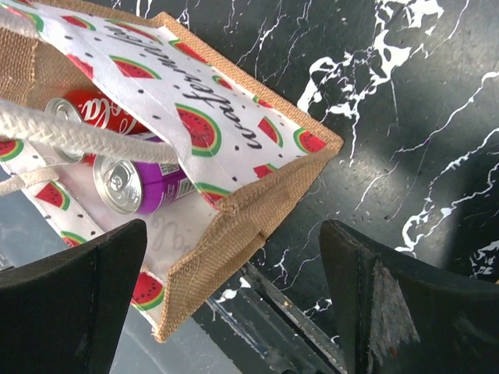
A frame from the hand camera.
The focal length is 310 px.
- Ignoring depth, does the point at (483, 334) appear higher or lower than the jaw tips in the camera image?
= lower
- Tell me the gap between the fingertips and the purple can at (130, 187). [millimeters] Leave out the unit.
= 116
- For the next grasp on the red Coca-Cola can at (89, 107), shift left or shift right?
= left
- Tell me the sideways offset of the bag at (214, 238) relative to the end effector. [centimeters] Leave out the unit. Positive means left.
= 1.2
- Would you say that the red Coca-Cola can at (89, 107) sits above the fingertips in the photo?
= yes
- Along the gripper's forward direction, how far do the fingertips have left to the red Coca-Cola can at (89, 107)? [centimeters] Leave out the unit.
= 12.2
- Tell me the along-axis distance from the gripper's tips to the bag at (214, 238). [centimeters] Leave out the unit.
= 0.6
